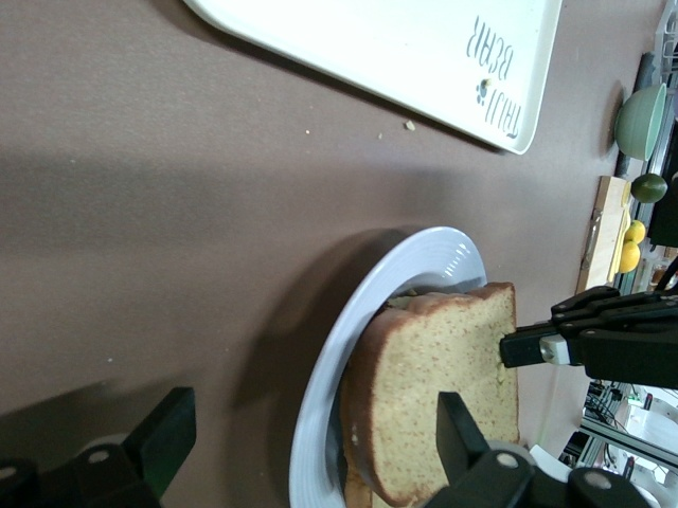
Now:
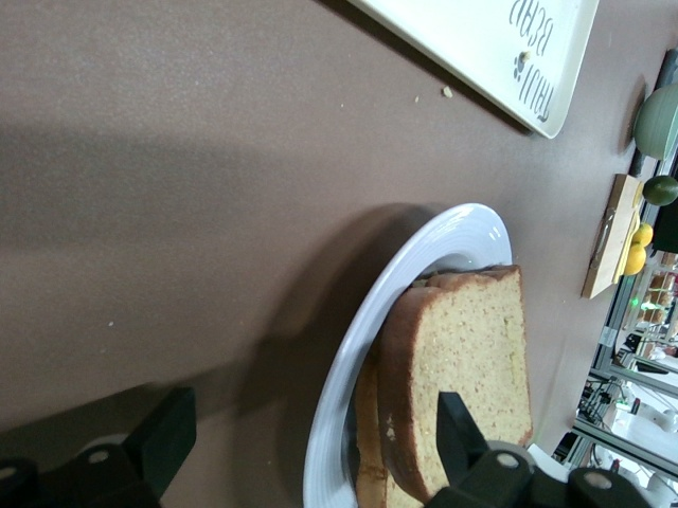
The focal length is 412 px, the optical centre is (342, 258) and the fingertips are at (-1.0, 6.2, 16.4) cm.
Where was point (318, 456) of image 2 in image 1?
[304, 447]
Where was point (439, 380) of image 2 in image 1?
[404, 396]
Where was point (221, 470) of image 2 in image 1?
[217, 468]
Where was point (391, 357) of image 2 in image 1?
[358, 374]
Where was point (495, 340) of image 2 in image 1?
[476, 357]
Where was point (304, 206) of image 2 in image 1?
[286, 229]
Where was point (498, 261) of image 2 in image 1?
[476, 276]
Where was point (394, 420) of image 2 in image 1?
[357, 428]
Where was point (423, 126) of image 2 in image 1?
[389, 158]
